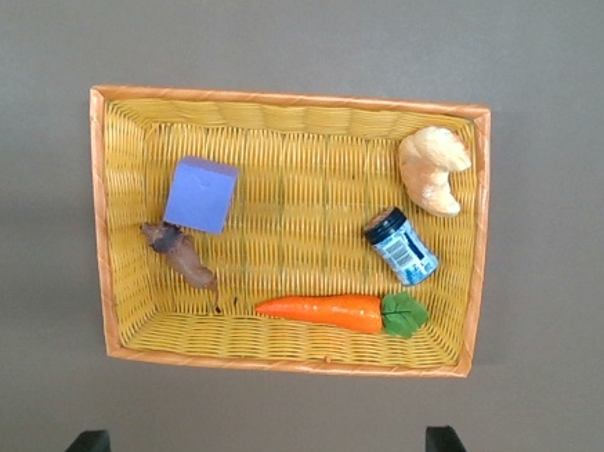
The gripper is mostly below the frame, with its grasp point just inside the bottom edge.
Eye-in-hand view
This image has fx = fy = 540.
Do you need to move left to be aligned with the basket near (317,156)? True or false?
false

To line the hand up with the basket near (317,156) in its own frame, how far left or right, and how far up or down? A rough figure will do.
right: 3 centimeters; up: 10 centimeters

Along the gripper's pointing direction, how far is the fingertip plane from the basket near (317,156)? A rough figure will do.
about 43 centimeters

